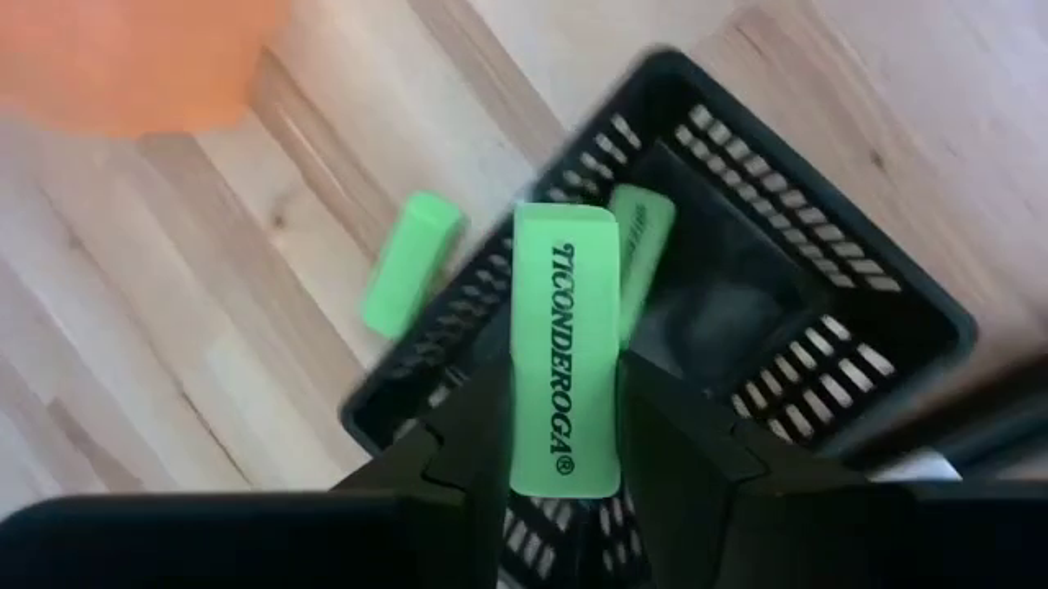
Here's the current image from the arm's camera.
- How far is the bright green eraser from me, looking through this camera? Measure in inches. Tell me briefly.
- Around 4.0 inches.
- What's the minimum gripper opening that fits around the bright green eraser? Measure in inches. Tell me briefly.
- My estimate is 0.8 inches.
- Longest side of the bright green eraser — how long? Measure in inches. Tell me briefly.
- 2.2 inches end to end.
